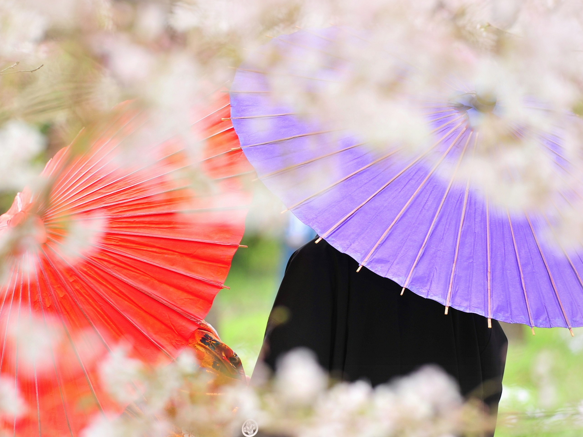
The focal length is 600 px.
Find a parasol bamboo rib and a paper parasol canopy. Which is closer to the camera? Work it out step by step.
Parasol bamboo rib: pixel (435, 216), depth ≈ 105.0 cm
Paper parasol canopy: pixel (87, 285), depth ≈ 121.7 cm
Comparison: 105.0 < 121.7
Closer to the camera: parasol bamboo rib
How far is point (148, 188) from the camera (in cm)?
128.1
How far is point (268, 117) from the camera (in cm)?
115.5
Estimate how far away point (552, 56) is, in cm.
145.7
